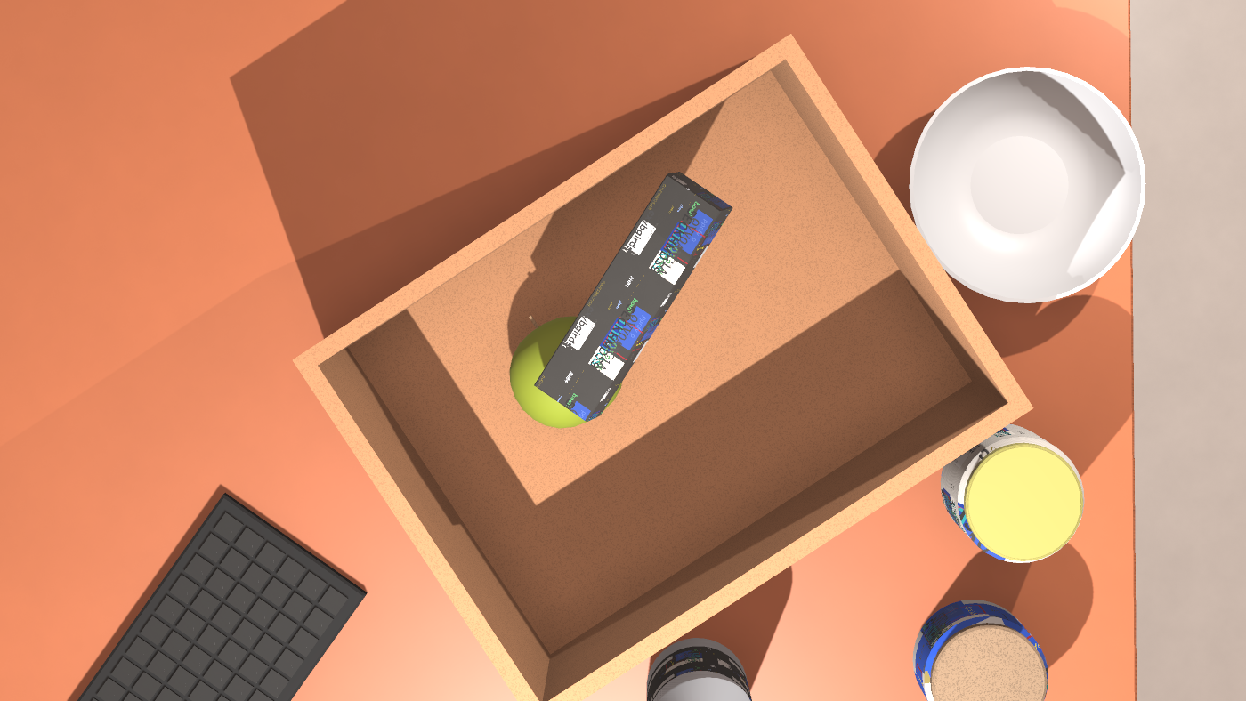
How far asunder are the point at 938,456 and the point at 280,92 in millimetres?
574

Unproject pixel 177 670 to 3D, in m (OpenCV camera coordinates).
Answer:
(-0.332, 0.238, 2.247)

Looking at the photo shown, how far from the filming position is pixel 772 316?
224.5 cm

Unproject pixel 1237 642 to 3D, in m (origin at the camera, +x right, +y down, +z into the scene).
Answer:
(0.650, 0.309, 3.191)

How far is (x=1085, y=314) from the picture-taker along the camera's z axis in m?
2.25

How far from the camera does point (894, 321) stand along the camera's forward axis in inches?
88.38

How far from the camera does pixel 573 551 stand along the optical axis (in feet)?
7.40

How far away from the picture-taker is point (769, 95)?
2236 millimetres

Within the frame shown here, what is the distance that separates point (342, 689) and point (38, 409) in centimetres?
30.9

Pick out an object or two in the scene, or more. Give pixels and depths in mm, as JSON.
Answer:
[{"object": "bowl", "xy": [1027, 184], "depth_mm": 2238}]

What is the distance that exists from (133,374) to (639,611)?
0.42 meters

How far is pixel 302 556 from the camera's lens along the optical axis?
2245 mm

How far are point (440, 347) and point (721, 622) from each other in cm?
29.4

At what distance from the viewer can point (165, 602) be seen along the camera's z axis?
2.24 metres

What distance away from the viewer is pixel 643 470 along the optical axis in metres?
2.25
